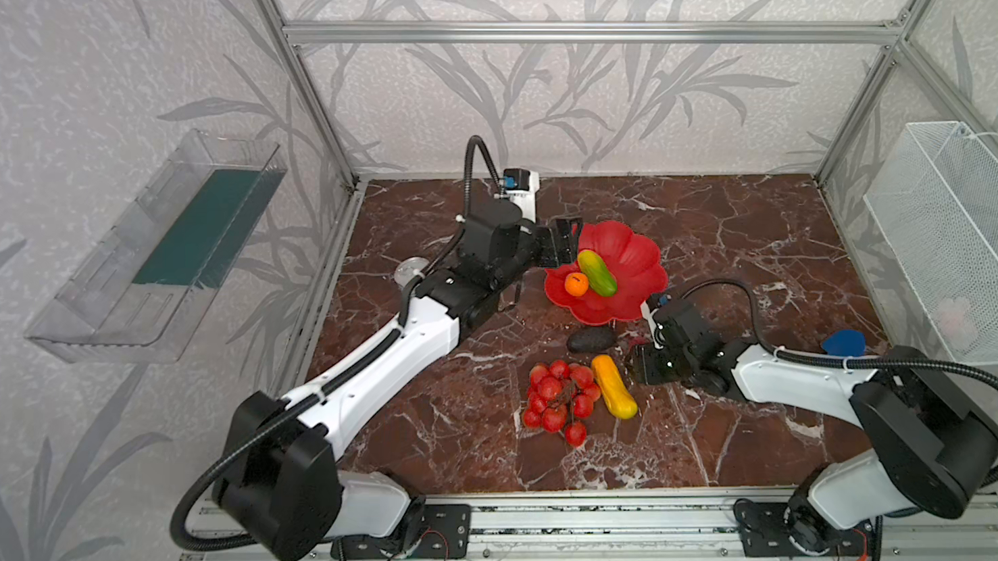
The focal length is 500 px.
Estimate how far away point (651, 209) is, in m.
1.173
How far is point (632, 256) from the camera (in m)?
1.077
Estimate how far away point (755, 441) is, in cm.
84.8
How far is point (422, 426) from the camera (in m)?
0.860
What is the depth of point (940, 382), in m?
0.478
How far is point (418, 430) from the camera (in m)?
0.854
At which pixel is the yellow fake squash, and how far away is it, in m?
(621, 402), 0.845 m
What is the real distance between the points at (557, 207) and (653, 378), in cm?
50.0
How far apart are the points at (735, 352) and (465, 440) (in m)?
0.479
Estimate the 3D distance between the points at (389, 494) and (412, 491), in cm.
5.3
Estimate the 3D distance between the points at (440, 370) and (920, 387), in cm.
73.5
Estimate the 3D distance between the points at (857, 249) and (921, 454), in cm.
81.4
